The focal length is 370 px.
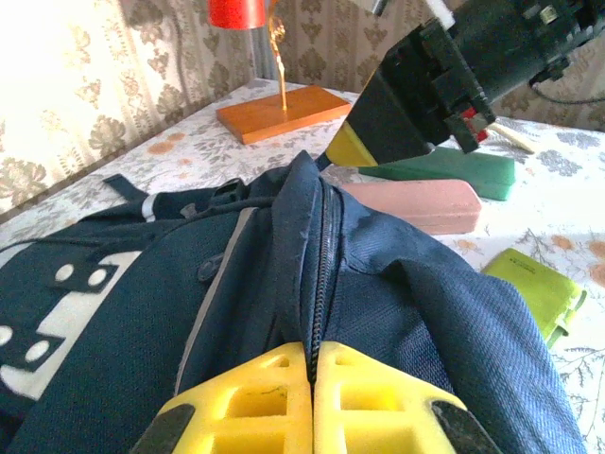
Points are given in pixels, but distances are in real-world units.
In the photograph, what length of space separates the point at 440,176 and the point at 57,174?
529mm

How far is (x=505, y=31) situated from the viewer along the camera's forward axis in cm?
18.5

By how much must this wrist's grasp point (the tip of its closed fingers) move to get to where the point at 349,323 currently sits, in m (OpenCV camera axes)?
(0.011, -0.007, 0.014)

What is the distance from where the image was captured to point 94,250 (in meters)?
0.301

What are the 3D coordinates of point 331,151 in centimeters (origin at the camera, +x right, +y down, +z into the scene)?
(1.8, -5.2, 25.4)

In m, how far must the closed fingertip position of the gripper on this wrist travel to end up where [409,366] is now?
0.027

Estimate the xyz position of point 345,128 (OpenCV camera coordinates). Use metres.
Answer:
(0.025, -0.062, 0.230)

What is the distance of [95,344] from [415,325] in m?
0.167

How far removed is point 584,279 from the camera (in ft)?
1.163

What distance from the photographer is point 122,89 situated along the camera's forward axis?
0.576 metres

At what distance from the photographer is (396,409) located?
67 mm

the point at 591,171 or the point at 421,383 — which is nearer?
the point at 421,383

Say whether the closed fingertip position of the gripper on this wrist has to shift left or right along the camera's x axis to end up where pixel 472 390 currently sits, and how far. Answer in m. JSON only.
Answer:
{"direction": "right", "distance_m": 0.038}

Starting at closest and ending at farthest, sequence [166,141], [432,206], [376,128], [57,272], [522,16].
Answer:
[522,16], [376,128], [57,272], [432,206], [166,141]

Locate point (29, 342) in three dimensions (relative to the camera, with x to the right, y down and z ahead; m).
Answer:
(-0.181, 0.075, 0.238)

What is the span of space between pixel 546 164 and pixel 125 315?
558mm

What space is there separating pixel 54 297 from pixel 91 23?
0.428 metres

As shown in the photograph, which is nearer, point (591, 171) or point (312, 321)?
point (312, 321)

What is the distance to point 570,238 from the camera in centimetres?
39.8

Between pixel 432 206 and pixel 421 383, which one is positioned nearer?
pixel 421 383

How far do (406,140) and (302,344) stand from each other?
167 millimetres

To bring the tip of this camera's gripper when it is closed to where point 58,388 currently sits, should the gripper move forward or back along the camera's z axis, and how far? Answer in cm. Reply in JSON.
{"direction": "forward", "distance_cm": 8.4}

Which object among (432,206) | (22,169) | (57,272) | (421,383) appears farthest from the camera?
(22,169)

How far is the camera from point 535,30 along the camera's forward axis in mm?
181

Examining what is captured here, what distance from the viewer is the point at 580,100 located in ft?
2.005

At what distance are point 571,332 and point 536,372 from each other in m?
0.278

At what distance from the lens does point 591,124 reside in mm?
624
